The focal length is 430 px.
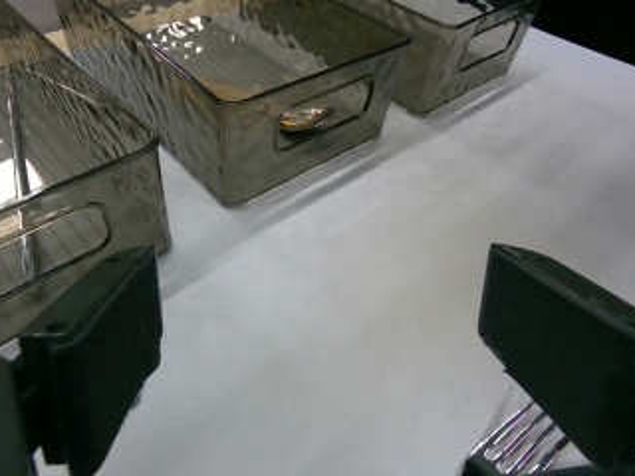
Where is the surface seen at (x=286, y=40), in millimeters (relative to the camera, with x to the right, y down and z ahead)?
(-28, -174, 379)

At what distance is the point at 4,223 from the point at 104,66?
0.21m

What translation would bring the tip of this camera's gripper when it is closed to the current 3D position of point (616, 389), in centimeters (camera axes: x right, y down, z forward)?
(4.4, 1.5, -4.6)

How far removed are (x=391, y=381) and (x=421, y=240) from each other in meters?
0.10

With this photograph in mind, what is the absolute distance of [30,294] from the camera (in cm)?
18.5

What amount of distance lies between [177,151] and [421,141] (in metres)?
0.19

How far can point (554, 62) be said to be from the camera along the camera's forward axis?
0.48 metres

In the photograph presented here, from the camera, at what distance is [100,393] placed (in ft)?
0.21

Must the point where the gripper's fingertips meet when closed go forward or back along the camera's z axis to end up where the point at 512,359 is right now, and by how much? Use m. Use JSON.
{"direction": "back", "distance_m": 0.024}

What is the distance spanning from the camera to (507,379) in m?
0.22

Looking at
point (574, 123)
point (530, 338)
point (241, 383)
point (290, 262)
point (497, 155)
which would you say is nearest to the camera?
point (530, 338)

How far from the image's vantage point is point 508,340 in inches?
3.56

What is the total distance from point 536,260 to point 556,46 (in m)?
0.53

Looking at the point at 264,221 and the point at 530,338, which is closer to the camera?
the point at 530,338

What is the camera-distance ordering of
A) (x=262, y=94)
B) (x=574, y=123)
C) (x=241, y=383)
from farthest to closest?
(x=574, y=123) > (x=262, y=94) > (x=241, y=383)

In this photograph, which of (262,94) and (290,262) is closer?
(262,94)

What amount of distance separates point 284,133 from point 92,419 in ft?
0.89

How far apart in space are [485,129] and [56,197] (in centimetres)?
32.8

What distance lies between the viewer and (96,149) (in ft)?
0.87

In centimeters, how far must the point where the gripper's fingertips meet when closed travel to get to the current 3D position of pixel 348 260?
14.3

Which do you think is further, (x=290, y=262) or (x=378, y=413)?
(x=290, y=262)

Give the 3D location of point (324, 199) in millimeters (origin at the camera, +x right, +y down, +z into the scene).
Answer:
(4, -26, 289)

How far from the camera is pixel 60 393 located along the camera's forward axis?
0.06 meters

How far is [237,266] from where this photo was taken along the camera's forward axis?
0.24 meters

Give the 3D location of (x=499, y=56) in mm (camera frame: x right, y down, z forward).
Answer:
(164, -165, 401)

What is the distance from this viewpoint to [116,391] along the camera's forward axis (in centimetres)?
7.0

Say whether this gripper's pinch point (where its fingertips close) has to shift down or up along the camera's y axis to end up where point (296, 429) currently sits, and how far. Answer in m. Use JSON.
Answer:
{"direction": "down", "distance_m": 0.077}
